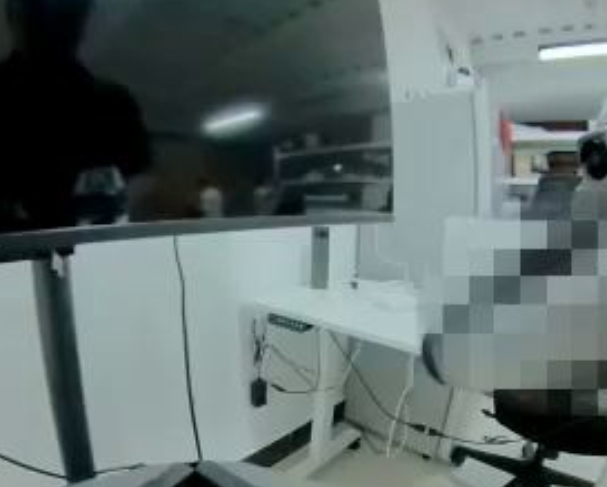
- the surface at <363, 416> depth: 1.41 metres.
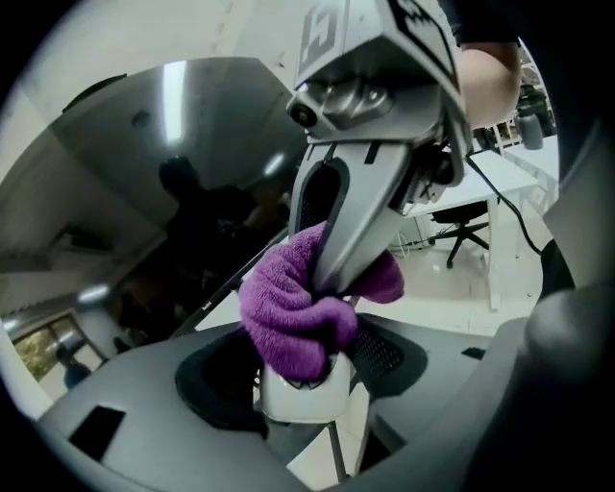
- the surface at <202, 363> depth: 0.03 metres.
